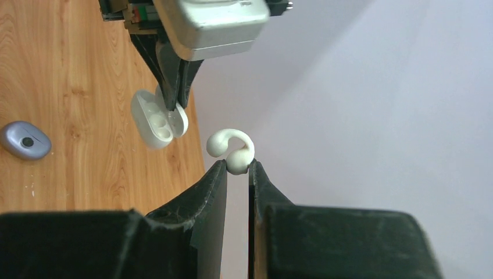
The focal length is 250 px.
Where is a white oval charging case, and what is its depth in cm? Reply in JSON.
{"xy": [161, 124], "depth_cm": 24.9}
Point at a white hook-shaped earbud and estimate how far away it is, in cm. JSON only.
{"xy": [240, 157], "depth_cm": 13.9}
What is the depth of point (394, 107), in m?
0.641
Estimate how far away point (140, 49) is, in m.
0.224
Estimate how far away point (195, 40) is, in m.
0.104
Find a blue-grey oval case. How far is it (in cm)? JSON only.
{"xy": [24, 140], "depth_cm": 35.7}
